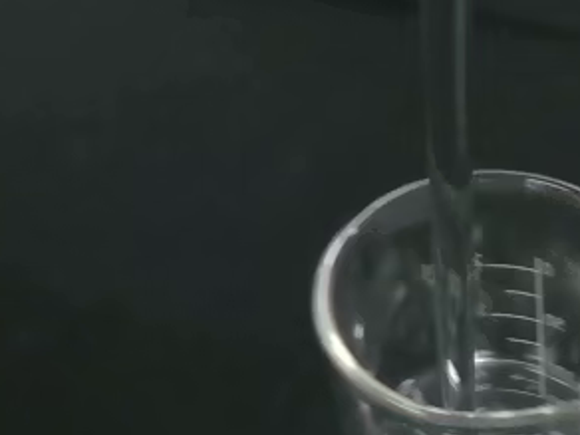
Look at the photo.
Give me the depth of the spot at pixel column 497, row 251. 0.275 m
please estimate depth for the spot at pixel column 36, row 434 0.354 m
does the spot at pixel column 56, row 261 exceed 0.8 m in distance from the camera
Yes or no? No
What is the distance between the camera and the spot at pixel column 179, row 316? 0.379 m
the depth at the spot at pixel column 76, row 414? 0.358 m
